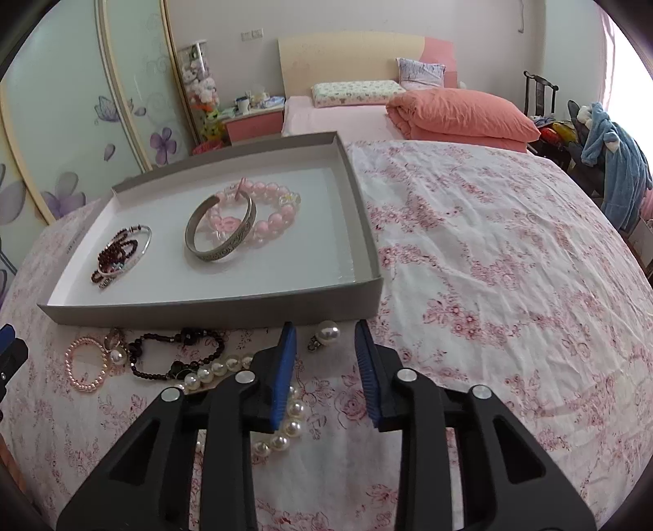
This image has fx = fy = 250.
Point 475,148 is at a depth of 29 centimeters.
Point 372,182 is at a depth of 23 centimeters.
Point 506,391 is at a depth of 10 centimeters.
